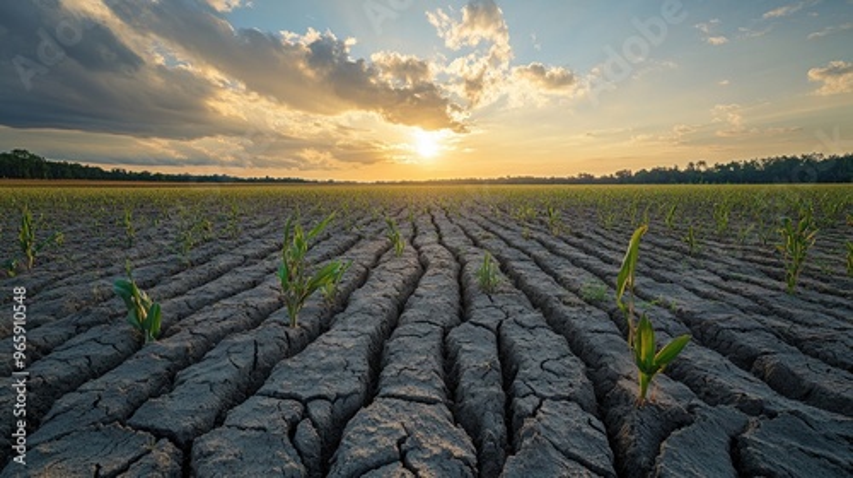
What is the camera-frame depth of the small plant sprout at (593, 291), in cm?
337.6
